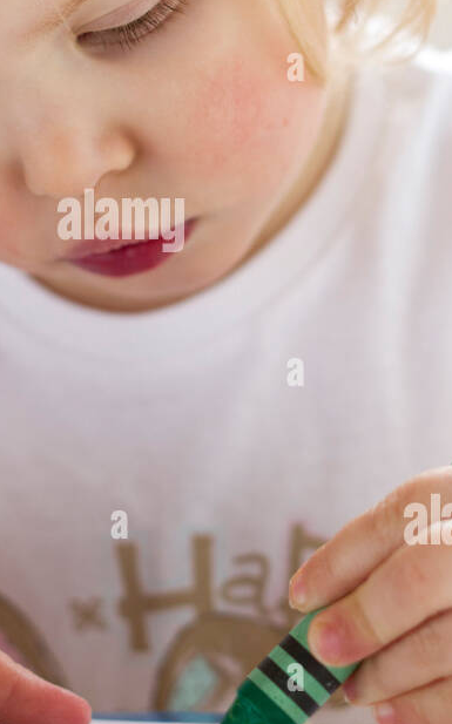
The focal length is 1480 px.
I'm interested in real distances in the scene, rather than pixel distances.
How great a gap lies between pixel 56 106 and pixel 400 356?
0.88 ft

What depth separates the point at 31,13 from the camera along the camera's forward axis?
440 mm

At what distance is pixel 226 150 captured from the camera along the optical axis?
1.73ft

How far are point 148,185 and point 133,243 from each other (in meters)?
0.06

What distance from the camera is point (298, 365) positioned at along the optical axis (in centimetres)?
69

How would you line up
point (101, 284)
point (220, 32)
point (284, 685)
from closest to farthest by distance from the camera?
1. point (284, 685)
2. point (220, 32)
3. point (101, 284)

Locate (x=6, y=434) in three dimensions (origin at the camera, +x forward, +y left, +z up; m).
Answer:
(0.70, 0.10, -0.03)

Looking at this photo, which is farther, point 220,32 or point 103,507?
point 103,507

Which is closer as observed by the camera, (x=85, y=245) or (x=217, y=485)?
(x=85, y=245)

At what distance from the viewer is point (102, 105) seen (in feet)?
1.57

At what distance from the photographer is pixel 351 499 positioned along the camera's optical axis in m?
0.68

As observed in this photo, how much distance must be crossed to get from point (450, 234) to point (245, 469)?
14 cm

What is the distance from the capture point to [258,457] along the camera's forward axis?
686mm

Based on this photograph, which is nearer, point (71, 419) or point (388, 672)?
point (388, 672)

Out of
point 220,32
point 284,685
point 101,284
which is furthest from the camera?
point 101,284

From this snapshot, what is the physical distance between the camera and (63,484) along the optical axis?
692 millimetres

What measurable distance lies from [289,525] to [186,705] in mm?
92

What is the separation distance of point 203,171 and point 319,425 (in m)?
0.19

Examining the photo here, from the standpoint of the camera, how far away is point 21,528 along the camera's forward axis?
0.69 m

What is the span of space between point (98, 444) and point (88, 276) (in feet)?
0.34

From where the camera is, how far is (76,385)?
69cm

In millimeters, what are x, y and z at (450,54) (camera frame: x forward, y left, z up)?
(758, -114, 157)

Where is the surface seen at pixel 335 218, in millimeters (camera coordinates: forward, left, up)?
(687, -50, 66)
